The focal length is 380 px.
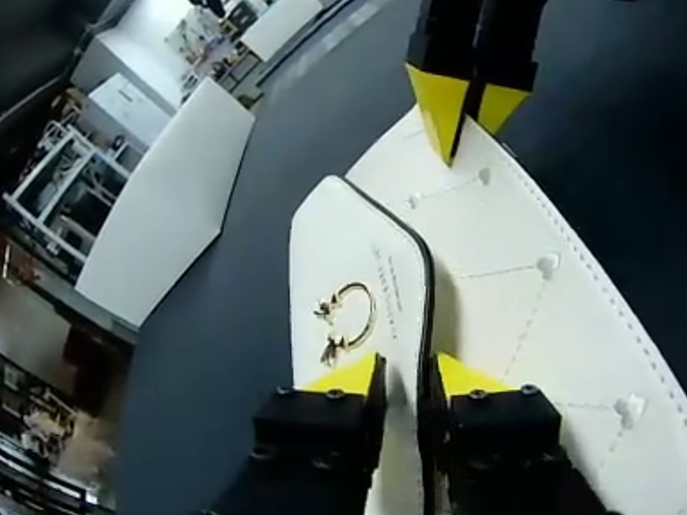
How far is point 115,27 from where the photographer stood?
394.9cm

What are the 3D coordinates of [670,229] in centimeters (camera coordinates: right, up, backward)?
(13.4, 0.9, -11.4)

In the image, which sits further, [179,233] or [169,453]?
[179,233]

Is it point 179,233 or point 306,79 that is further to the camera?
point 306,79

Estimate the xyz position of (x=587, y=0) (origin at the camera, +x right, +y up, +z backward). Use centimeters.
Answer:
(20.0, 21.9, -21.7)

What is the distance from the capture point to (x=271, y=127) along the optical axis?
637 millimetres

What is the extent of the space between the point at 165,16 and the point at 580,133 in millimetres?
5721

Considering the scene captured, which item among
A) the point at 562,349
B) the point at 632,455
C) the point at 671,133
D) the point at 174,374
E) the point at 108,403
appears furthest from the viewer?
the point at 108,403

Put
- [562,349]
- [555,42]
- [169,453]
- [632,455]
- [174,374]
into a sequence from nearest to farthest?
[632,455] < [562,349] < [555,42] < [169,453] < [174,374]

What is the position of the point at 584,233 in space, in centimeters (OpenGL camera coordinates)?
(10.8, 0.9, -14.7)

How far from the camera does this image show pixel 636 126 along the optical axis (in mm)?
145

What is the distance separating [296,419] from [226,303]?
1.061 feet

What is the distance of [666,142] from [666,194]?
3.3 centimetres

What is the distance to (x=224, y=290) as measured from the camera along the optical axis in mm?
403

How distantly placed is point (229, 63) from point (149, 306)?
17.125 feet

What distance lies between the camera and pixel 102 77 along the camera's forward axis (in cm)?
390.2

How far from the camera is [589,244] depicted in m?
0.142

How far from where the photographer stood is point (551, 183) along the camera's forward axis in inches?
6.77

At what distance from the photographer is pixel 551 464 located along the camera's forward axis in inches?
2.40

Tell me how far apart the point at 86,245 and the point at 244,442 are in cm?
374.1

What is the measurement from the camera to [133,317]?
1.983 ft

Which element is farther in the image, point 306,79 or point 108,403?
point 108,403

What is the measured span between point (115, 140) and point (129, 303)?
4.268m
